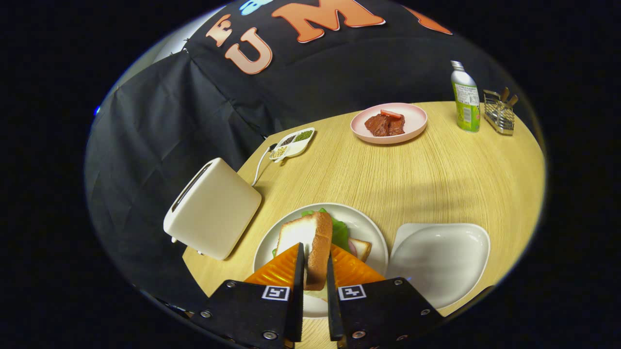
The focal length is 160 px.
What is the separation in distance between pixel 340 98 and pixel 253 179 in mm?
511

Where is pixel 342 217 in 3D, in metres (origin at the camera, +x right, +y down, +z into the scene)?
(0.041, 0.063, 0.226)

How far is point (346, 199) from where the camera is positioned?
0.275 metres

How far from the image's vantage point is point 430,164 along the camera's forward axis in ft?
0.754

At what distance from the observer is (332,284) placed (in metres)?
0.077

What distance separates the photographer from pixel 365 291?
61mm

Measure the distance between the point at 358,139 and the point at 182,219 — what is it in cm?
45.2

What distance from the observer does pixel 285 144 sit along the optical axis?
22.47 inches

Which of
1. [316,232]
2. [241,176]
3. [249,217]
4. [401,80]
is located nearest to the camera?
[316,232]

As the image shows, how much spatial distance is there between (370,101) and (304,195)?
50.4 cm

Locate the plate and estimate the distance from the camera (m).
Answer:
(365, 221), 0.189 m

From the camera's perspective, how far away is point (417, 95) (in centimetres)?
40.6

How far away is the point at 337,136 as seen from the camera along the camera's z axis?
453mm

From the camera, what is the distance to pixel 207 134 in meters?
0.806

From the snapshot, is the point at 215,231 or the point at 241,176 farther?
the point at 241,176

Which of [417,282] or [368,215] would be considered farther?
[368,215]

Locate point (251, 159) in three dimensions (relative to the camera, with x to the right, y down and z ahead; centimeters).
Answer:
(-28.9, -11.2, 67.4)

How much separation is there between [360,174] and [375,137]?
0.322 feet

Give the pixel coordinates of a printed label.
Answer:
(466, 97)
